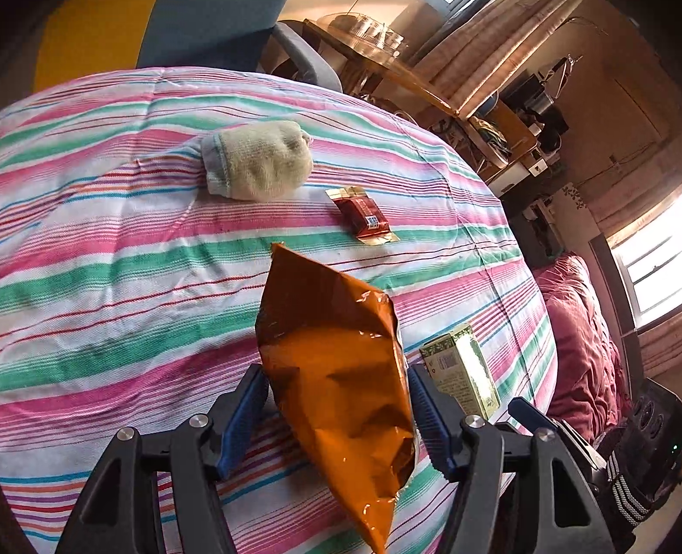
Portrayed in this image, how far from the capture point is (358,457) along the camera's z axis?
0.081 m

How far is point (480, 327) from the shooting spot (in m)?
0.237

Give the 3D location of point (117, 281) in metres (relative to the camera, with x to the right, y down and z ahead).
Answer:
(-0.114, 0.000, 0.101)

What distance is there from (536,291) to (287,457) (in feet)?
1.613

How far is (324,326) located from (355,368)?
0.066ft

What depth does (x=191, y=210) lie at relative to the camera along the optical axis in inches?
5.60

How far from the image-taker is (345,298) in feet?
0.323

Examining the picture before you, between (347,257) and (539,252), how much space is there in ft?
7.550

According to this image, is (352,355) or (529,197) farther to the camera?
(529,197)

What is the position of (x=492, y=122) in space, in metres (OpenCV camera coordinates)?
(1.015, -1.065, 1.370)

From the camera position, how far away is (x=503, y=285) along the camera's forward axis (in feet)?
1.027

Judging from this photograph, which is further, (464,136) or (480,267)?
(464,136)

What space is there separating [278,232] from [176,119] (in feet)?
0.460

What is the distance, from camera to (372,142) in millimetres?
298

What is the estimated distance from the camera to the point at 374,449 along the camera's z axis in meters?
0.083

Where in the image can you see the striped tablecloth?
(103,263)

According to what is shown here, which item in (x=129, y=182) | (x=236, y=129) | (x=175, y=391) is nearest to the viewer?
(x=175, y=391)

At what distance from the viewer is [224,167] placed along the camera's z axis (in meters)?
0.139
